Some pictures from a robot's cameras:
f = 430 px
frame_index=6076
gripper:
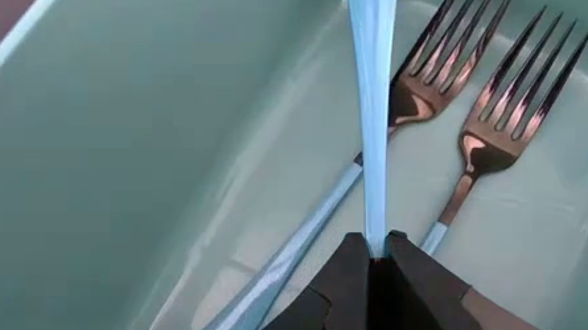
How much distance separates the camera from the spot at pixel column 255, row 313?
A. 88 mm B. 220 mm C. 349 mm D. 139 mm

D. 139 mm

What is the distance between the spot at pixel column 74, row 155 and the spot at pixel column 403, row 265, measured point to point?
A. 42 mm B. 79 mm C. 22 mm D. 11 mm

B. 79 mm

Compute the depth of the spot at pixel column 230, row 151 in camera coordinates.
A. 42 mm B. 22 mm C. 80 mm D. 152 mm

D. 152 mm

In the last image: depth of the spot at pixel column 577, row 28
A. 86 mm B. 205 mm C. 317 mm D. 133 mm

D. 133 mm

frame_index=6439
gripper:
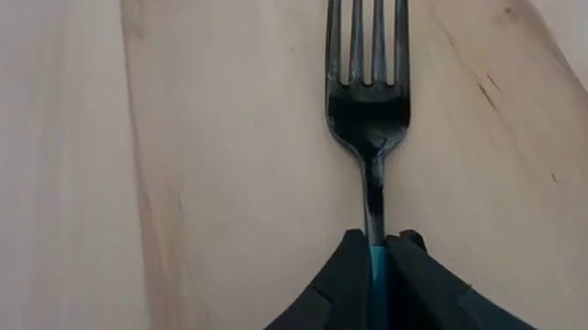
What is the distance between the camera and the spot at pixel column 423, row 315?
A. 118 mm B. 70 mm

B. 70 mm

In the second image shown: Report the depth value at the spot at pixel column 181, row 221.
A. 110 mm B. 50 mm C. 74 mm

A. 110 mm

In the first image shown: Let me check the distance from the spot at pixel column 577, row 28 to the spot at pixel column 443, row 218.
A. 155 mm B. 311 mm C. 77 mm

C. 77 mm

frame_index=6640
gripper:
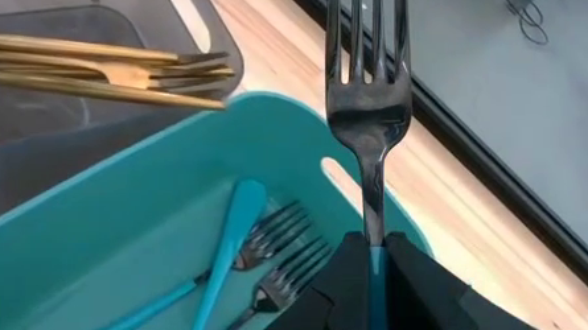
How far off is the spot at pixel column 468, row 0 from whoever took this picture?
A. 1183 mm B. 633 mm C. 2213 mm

C. 2213 mm

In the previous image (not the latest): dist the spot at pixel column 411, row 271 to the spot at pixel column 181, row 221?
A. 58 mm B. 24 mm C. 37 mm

A. 58 mm

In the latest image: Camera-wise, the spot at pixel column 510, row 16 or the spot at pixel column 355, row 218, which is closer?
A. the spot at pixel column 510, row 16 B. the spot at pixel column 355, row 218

B. the spot at pixel column 355, row 218

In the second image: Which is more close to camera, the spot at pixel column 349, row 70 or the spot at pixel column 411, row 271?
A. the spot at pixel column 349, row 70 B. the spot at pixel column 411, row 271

B. the spot at pixel column 411, row 271

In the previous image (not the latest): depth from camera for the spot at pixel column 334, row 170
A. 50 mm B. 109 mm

B. 109 mm

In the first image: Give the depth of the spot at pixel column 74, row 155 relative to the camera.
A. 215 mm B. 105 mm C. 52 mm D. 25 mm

B. 105 mm

